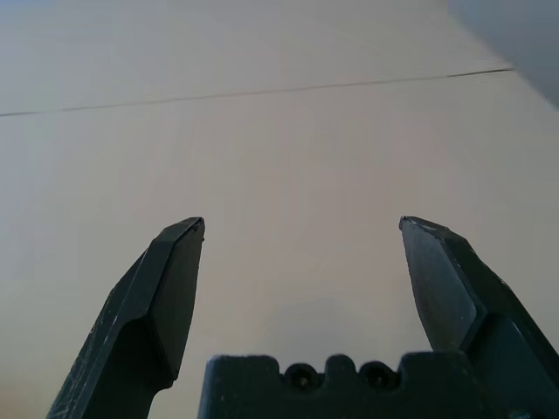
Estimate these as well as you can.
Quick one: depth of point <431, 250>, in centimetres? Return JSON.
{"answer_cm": 10.0}

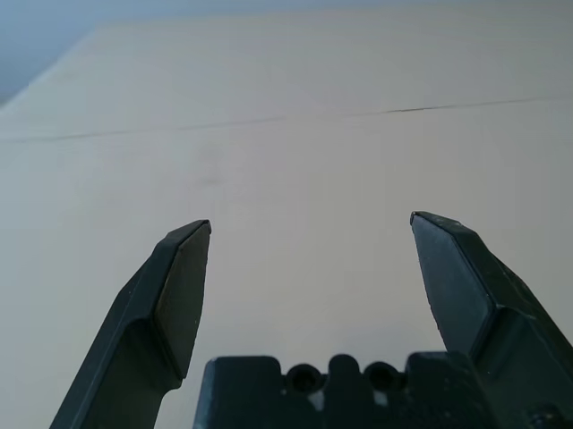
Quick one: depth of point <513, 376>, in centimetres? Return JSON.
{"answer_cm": 7.3}

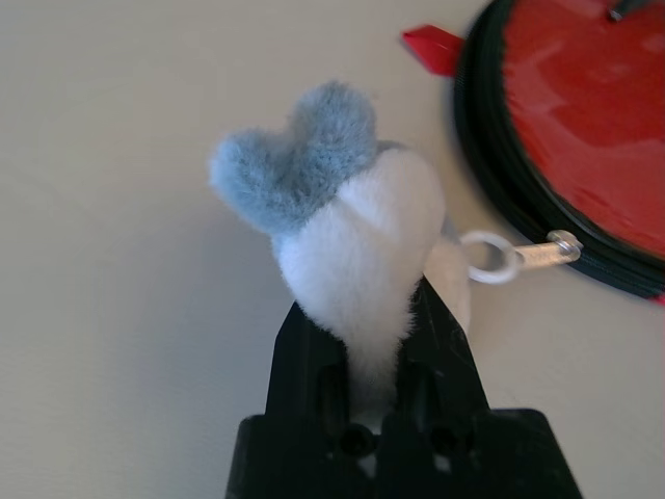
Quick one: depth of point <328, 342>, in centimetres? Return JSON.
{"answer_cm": 8.7}

